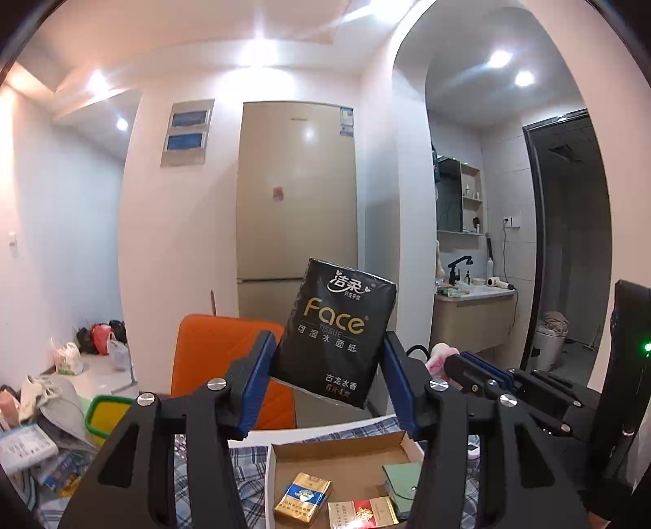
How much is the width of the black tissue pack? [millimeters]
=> 45mm
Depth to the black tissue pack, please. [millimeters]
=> 108mm
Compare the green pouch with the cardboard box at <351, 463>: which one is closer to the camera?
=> the green pouch
